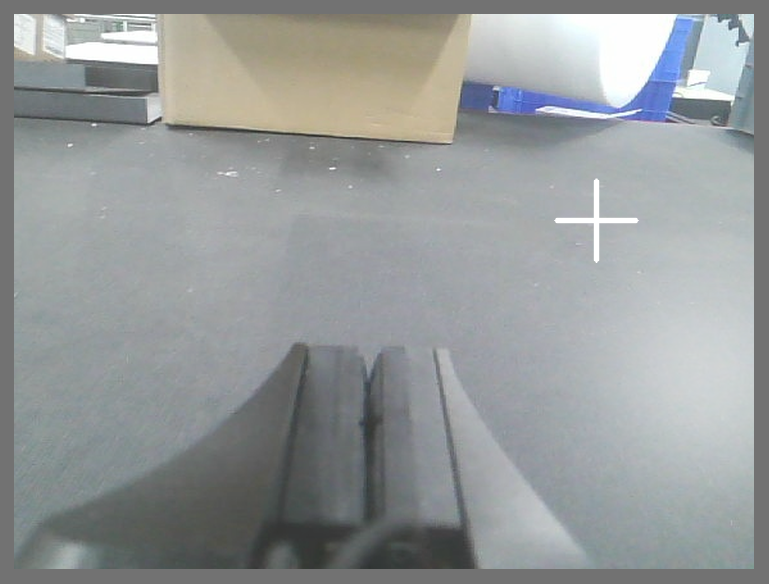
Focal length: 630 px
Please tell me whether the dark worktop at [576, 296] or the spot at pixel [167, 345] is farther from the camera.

the dark worktop at [576, 296]

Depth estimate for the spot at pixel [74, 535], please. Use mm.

61 millimetres

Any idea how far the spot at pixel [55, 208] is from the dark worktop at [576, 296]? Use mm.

459 millimetres

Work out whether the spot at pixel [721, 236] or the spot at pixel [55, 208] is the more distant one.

the spot at pixel [721, 236]

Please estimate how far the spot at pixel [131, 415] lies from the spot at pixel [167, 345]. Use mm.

69 millimetres

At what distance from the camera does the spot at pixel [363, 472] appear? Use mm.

83 millimetres

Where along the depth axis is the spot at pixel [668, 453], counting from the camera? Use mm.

338 millimetres

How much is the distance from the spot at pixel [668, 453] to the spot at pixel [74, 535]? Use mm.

333 millimetres

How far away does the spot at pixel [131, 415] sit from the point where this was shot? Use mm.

319 millimetres

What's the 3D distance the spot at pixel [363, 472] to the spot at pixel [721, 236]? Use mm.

682 millimetres

